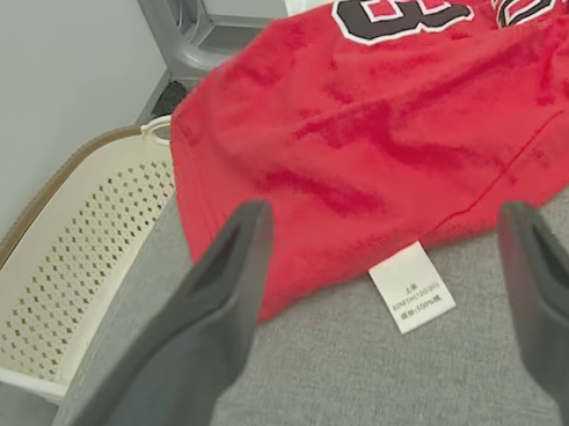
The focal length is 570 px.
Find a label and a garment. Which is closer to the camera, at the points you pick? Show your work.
Label: pixel (414, 286), depth: about 24.0 cm
Garment: pixel (400, 114), depth: about 26.5 cm
Comparison: 24.0 < 26.5
Closer: label
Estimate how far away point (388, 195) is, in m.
0.249
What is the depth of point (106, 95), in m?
0.705
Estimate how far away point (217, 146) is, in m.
0.320
